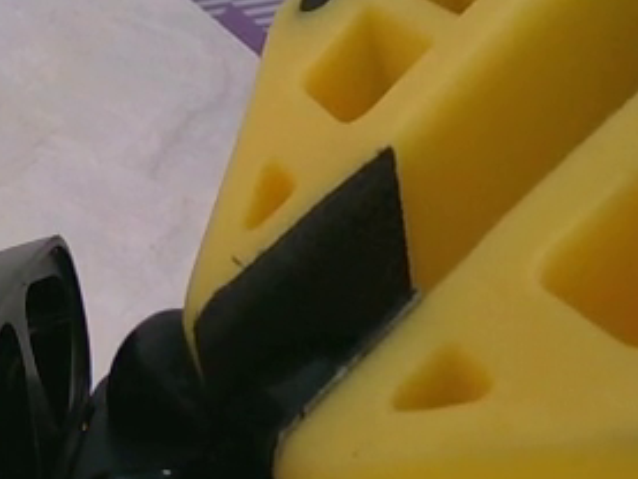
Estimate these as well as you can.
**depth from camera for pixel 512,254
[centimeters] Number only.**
6.3

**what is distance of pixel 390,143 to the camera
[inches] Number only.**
2.9

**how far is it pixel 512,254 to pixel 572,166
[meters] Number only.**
0.007

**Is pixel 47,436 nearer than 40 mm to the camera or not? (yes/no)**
No

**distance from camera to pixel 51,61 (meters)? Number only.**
0.531

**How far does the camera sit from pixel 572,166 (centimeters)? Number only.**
6.4

